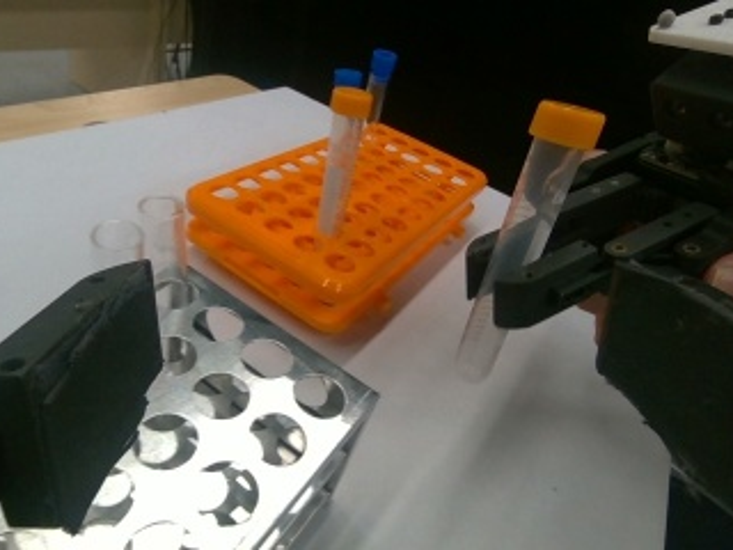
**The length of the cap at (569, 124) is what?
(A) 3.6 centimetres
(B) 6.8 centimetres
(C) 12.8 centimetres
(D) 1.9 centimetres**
(D)

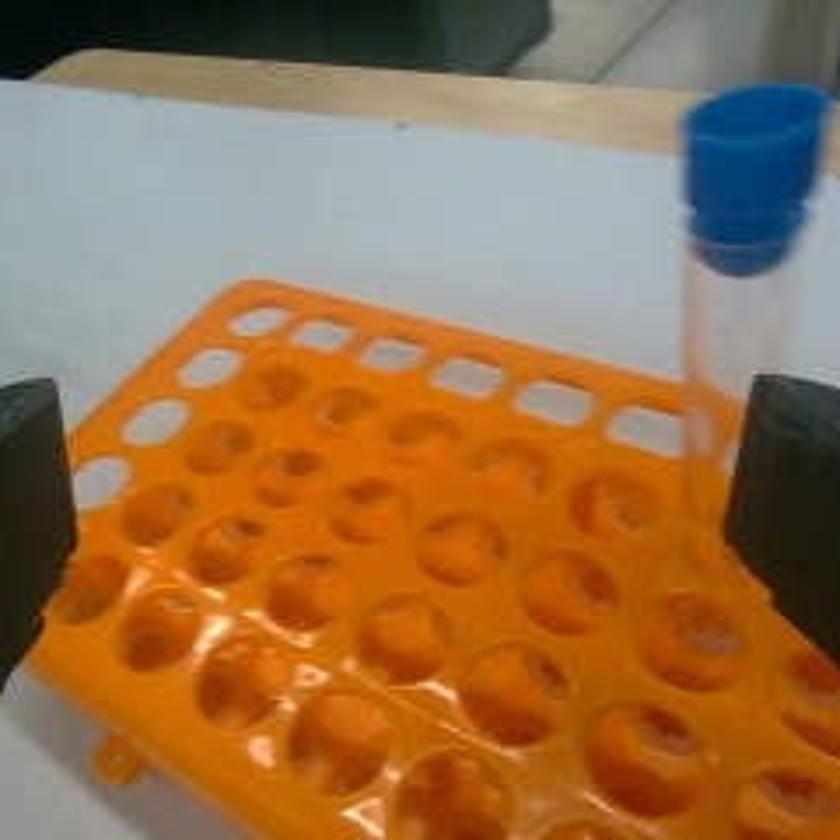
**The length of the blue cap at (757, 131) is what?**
2.3 centimetres.

